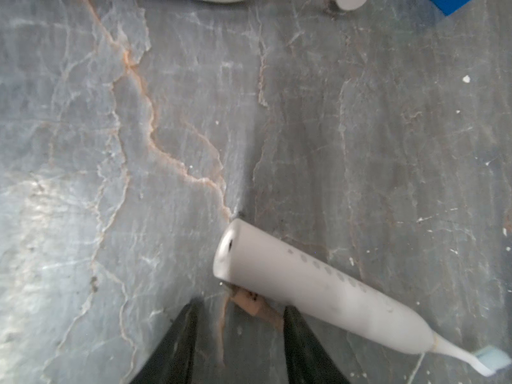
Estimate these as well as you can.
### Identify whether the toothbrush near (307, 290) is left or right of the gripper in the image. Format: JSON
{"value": "right"}

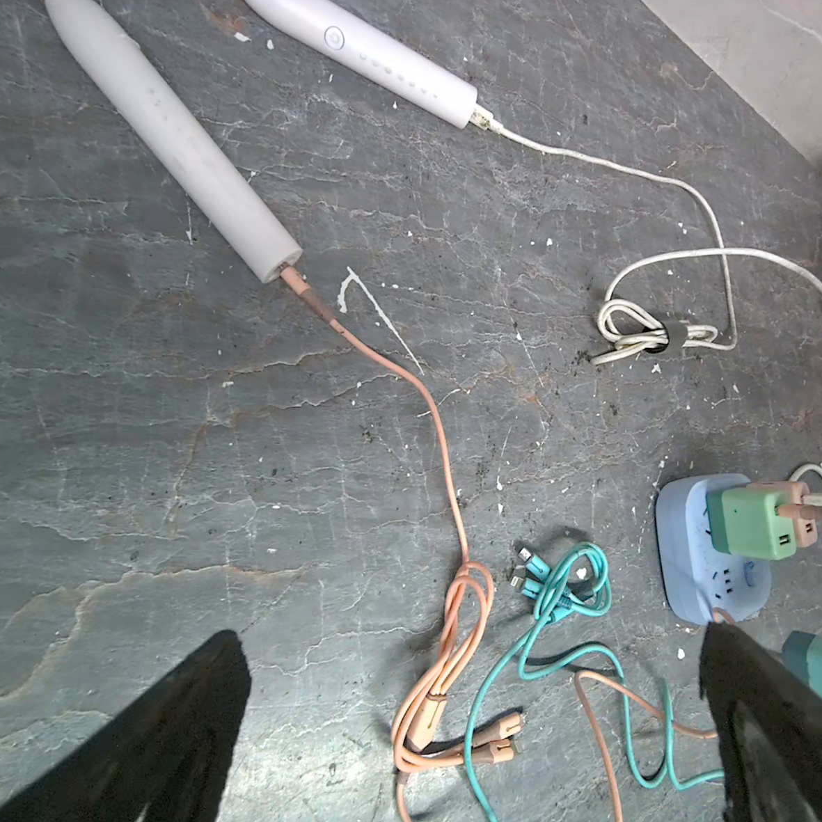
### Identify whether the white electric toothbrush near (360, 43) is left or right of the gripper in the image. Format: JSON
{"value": "left"}

